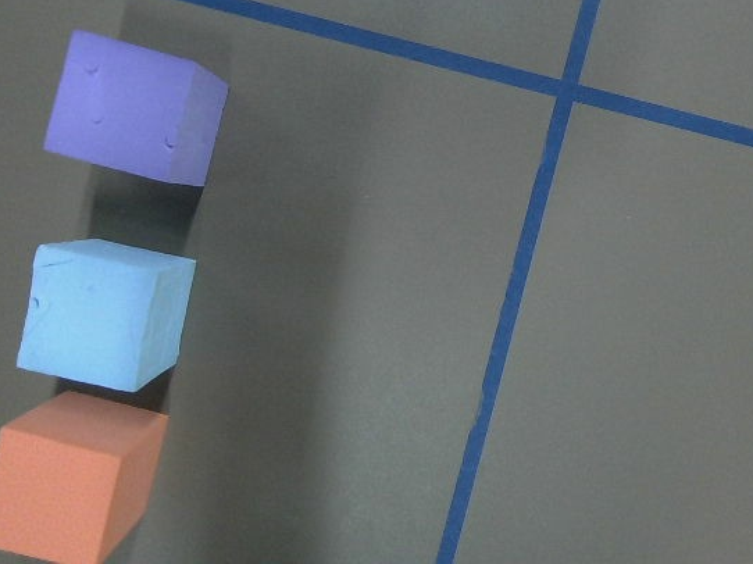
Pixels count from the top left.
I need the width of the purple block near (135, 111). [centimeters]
It measures about 8 cm.
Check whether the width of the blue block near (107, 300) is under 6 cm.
no
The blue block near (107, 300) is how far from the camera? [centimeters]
Roughly 31 cm.
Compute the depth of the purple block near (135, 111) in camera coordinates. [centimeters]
That's 31 cm.
